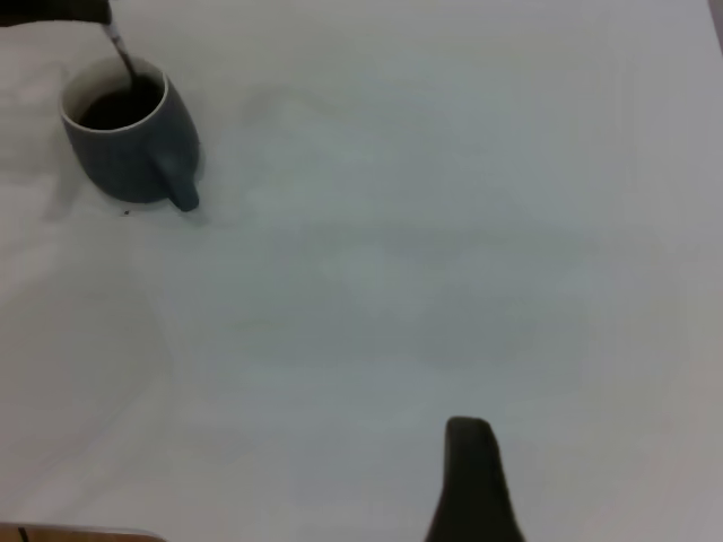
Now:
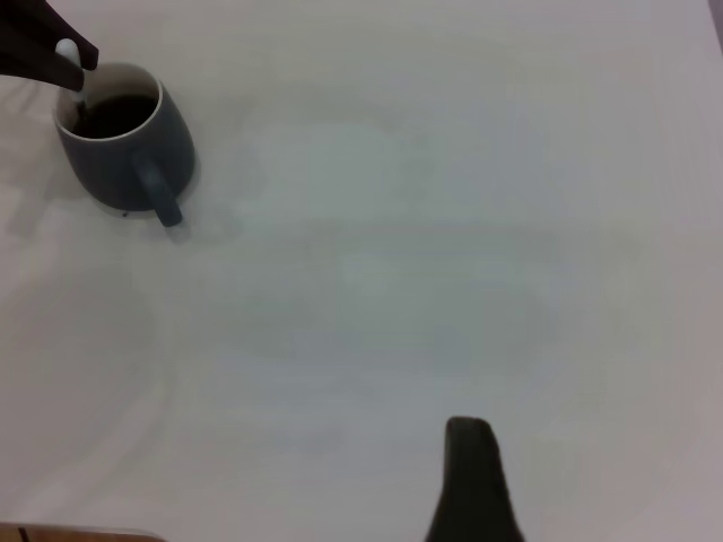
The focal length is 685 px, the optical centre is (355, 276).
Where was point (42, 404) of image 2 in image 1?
[43, 399]
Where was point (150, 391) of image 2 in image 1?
[152, 387]
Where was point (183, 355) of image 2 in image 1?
[186, 351]
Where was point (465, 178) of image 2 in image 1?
[474, 176]
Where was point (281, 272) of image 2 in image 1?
[286, 269]
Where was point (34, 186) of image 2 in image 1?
[37, 178]
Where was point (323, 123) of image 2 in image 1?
[330, 118]
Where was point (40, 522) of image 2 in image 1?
[39, 522]
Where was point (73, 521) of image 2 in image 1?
[73, 517]
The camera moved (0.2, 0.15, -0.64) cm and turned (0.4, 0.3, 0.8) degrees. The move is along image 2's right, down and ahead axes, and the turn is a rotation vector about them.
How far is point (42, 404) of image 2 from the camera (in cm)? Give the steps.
Same point in image 1: (43, 399)
Lens distortion: small
With the camera's turn undone = (43, 399) rotated by (-0.4, -0.3, -0.8) degrees = (40, 409)
Shift in y = 409 - 404 = 5 px, too small to triangulate
Depth ≈ 47.9 cm
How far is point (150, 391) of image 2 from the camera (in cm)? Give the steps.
Same point in image 1: (152, 387)
Lens distortion: small
With the camera's turn undone = (152, 387) rotated by (-0.4, -0.3, -0.8) degrees = (149, 395)
Shift in y = 395 - 391 = 4 px, too small to triangulate
Depth ≈ 48.4 cm
